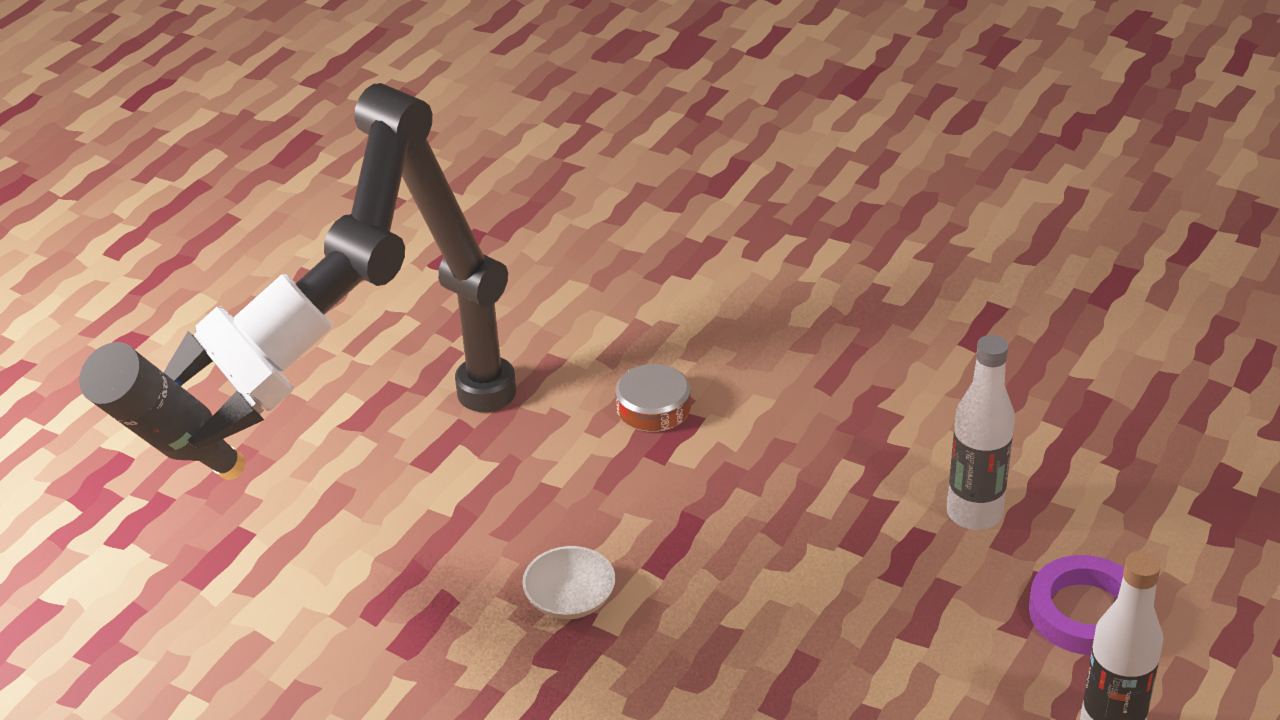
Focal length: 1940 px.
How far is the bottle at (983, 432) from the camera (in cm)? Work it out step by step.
Actual size: about 5.9 cm
Edges: (954, 429), (1012, 435)
Apparent size = sqrt((1012 - 954)^2 + (435 - 429)^2) = 58 px
Depth = focal length * actual size / apparent size = 1940 * 5.9 / 58 = 197.3 cm
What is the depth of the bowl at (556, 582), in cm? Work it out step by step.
Actual size: about 9.4 cm
Edges: (522, 582), (614, 582)
Apparent size = 614 - 522 = 92 px
Depth = focal length * actual size / apparent size = 1940 * 9.4 / 92 = 198.2 cm
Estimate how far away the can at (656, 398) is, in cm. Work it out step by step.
Actual size: about 8.3 cm
Edges: (616, 398), (690, 398)
Apparent size = 690 - 616 = 74 px
Depth = focal length * actual size / apparent size = 1940 * 8.3 / 74 = 217.6 cm
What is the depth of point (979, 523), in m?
2.046
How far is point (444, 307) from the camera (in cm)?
237.0
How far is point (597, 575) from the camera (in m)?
2.006
